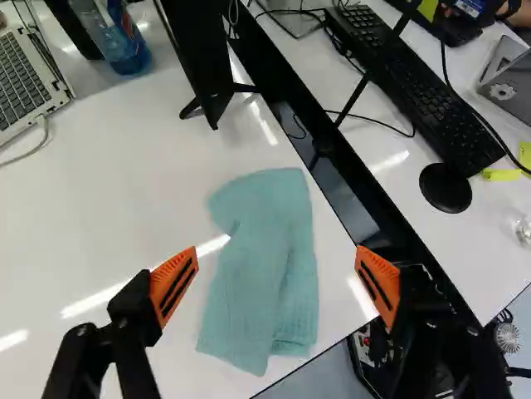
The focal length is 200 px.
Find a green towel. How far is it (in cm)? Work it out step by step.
Pixel: (262, 301)
Edge pixels: (253, 373), (270, 169)
Span in the image = √((270 − 253)² + (373 − 169)²) = 205 px
Real span ≈ 27.9 cm
Depth = focal length × real span / span in the image = 200 × 27.9 / 205 = 27.2 cm
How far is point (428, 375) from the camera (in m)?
0.08
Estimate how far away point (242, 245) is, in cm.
28.5
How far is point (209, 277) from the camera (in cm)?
27.9
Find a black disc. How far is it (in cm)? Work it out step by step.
Pixel: (446, 190)
Edge pixels: (420, 173), (469, 205)
Span in the image = √((469 − 420)² + (205 − 173)²) = 59 px
Real span ≈ 9.1 cm
Depth = focal length × real span / span in the image = 200 × 9.1 / 59 = 30.8 cm
